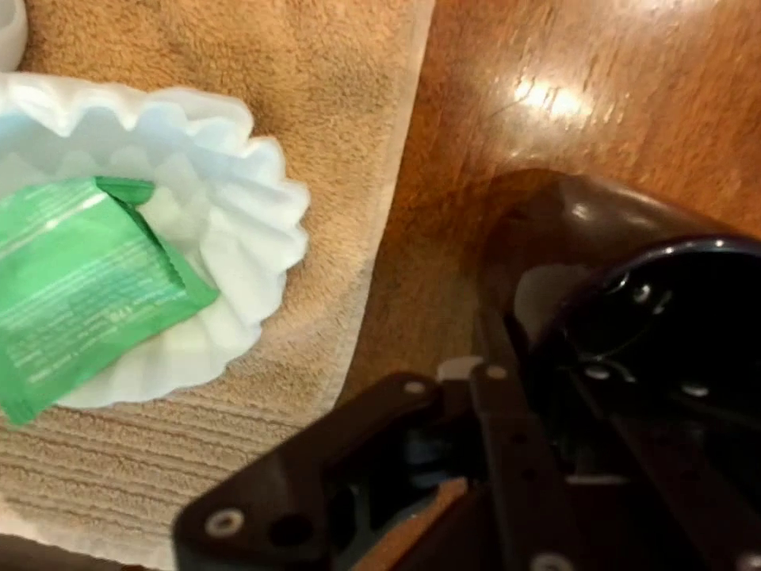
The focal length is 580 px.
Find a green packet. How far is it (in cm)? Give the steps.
Location: (75, 277)
Opposite edges: (13, 194), (115, 360)
Apparent span = √((115 − 13)² + (360 − 194)²) = 195 px
Actual span ≈ 7.4 cm
Distance from the camera = focal length × actual span ÷ apparent span = 580 × 7.4 ÷ 195 = 22.0 cm
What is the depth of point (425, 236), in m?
0.263
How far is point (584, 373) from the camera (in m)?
0.128
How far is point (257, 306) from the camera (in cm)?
22.6
